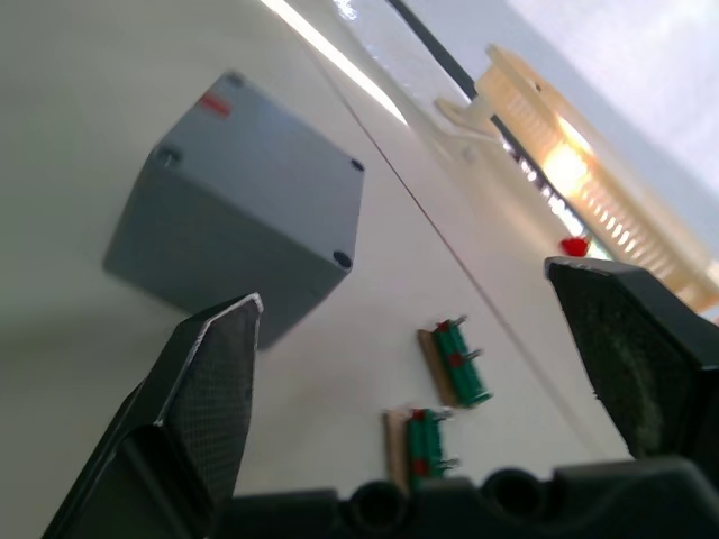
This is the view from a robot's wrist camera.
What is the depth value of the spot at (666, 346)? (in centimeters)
6.2 cm
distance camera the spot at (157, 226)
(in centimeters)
12.3 cm
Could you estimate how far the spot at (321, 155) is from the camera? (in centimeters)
16.0 cm
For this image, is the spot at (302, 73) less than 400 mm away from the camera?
yes
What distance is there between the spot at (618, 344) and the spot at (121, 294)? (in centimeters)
13.6 cm
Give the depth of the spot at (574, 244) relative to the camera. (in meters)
0.465 m
